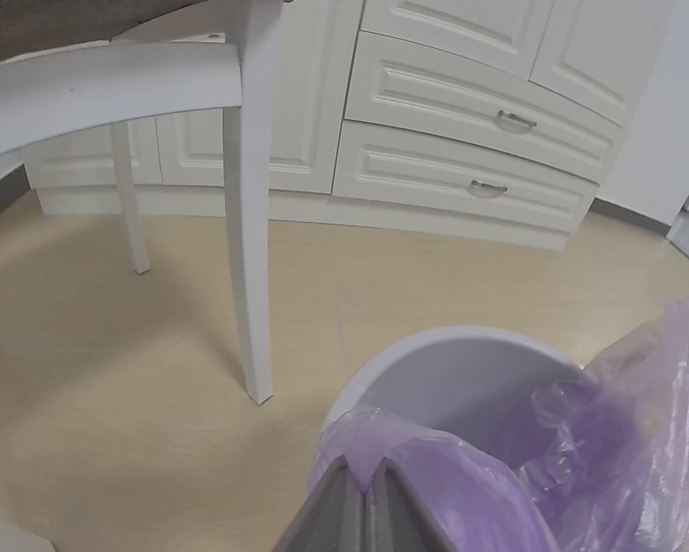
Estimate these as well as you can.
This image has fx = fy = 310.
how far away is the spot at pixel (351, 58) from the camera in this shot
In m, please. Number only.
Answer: 0.555
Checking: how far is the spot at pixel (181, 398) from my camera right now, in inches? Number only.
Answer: 14.7
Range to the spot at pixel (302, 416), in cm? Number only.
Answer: 38.5
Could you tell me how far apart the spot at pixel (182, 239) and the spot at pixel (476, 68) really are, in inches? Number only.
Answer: 29.3
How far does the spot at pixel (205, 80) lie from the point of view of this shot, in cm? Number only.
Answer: 15.6
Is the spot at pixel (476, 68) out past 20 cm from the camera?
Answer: yes
